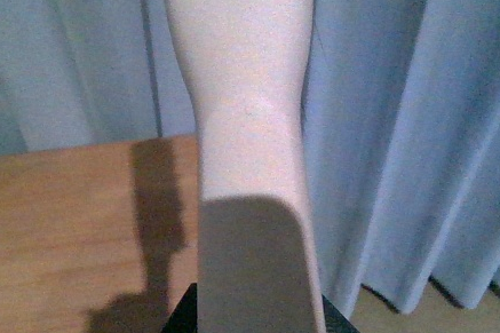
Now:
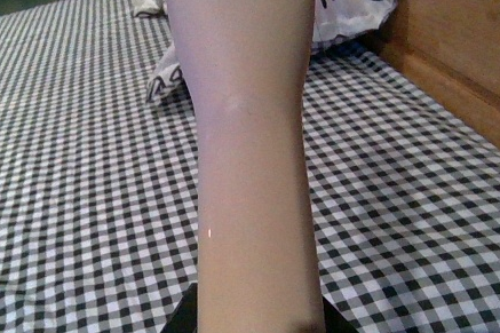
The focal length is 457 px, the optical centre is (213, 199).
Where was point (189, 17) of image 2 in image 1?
moved
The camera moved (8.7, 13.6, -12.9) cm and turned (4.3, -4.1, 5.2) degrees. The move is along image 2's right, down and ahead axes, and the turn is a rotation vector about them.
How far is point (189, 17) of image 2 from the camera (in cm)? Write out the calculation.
In image 1: it moved, so can't triangulate
Estimated depth ≈ 10.6 cm
